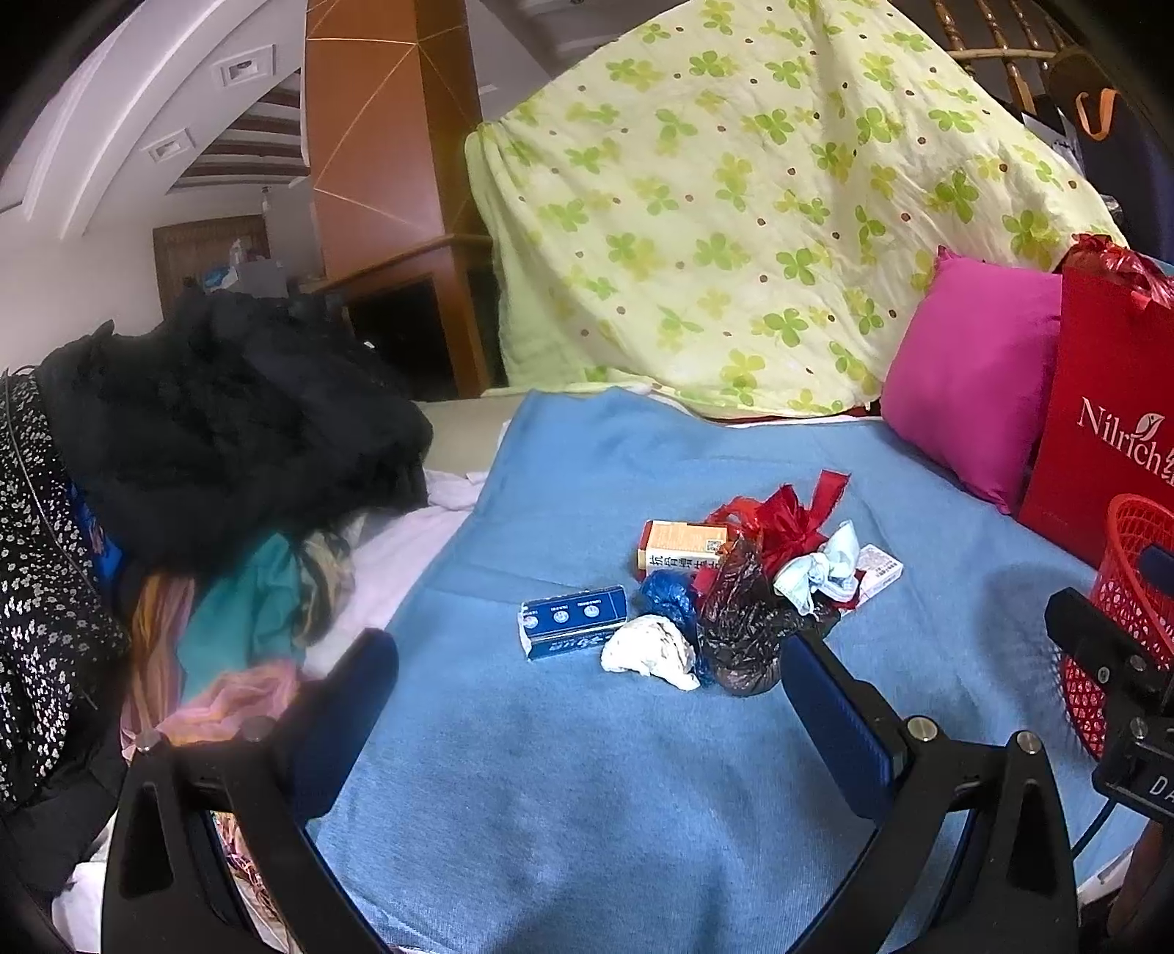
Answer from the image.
In the real world, how wide is the blue box? Answer in centimetres.
Answer:
Side to side, the width of the blue box is about 4.5cm.
For the log: distance between the dark plastic bag located at column 743, row 621 and the blue box located at column 577, row 621? Answer in centimetres.
Answer:
Going straight from the dark plastic bag located at column 743, row 621 to the blue box located at column 577, row 621 covers 12.6cm.
Before I go further, how long is the blue box? Answer in centimetres.
Answer:
The true length of the blue box, not its pixel size, is 8.5cm.
From the camera, how far is the white tissue located at column 650, row 647? Answer in centimetres.
Answer:
Along the camera's viewing axis, the white tissue located at column 650, row 647 is 31.7cm out.
